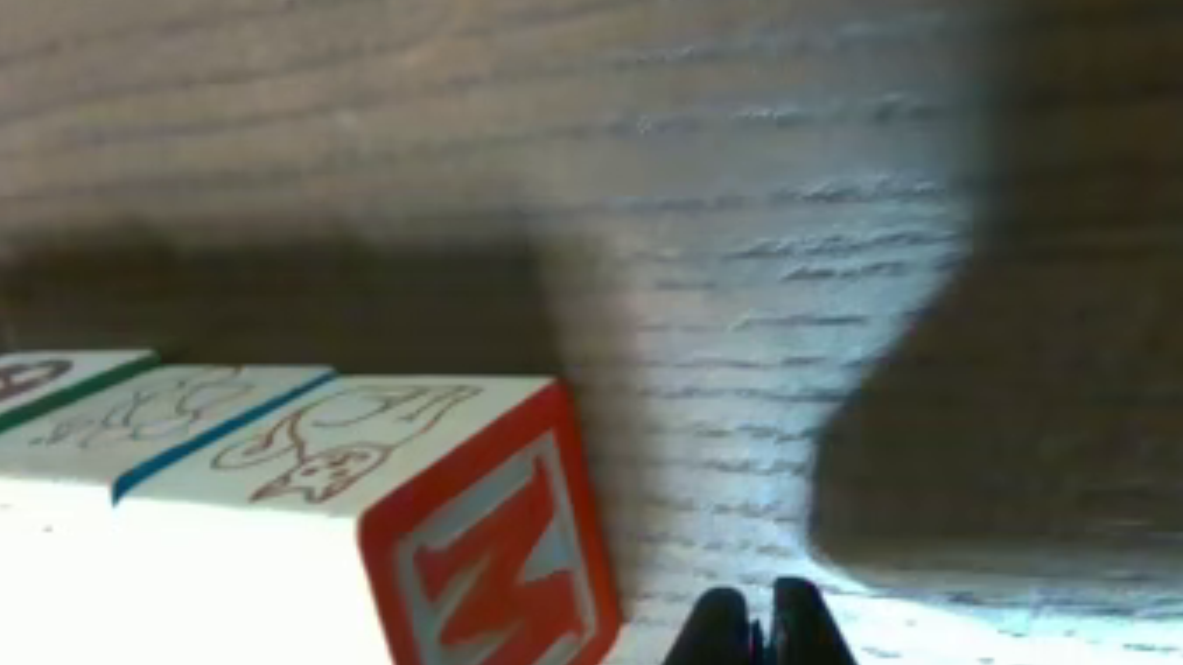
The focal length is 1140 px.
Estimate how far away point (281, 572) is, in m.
0.09
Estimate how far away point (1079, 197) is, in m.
0.09
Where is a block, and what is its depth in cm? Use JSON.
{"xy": [365, 544], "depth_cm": 8.8}
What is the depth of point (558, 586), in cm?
10.8
